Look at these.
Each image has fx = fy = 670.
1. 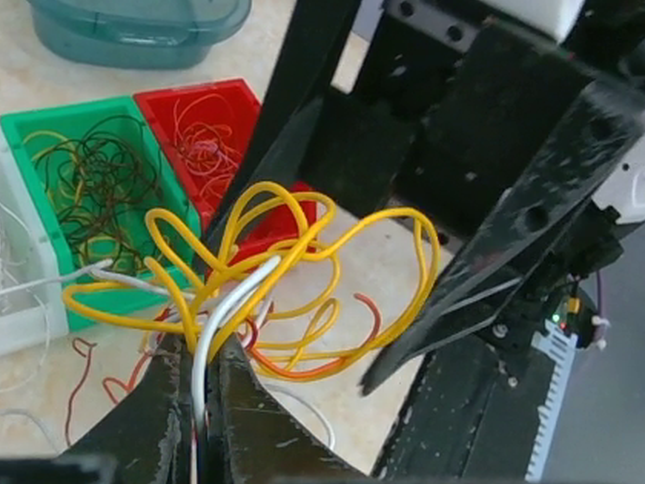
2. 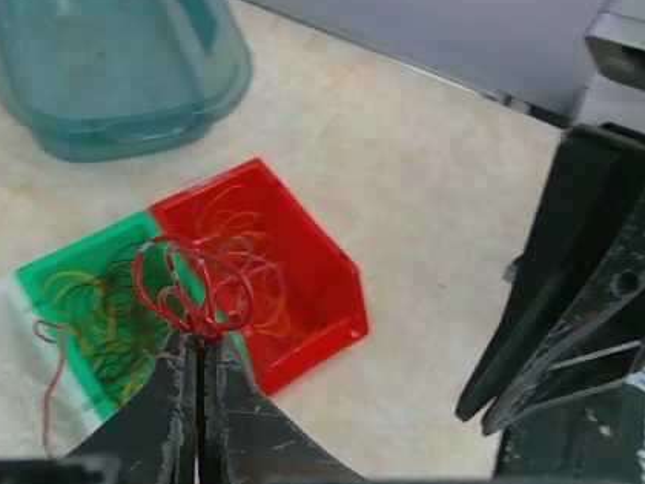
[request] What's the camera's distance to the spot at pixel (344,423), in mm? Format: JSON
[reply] {"value_mm": 570}
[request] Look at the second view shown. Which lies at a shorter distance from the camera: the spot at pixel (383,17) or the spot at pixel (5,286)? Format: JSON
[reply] {"value": "spot at pixel (5,286)"}
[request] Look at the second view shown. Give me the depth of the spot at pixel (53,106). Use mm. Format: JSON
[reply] {"value_mm": 671}
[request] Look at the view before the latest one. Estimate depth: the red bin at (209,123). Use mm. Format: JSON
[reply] {"value_mm": 622}
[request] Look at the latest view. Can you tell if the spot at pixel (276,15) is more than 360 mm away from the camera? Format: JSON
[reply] {"value": true}
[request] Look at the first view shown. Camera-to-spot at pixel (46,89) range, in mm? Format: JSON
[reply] {"value_mm": 640}
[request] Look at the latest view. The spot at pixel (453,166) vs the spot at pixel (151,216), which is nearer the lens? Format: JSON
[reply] {"value": "spot at pixel (151,216)"}
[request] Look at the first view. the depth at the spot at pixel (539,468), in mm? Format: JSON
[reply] {"value_mm": 621}
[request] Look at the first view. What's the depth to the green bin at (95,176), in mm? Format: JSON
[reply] {"value_mm": 550}
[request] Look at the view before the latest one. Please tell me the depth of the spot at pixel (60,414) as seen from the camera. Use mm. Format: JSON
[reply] {"value_mm": 473}
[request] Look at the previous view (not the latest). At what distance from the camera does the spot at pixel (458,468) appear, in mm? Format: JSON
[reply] {"value_mm": 586}
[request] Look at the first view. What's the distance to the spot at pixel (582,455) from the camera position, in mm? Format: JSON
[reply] {"value_mm": 651}
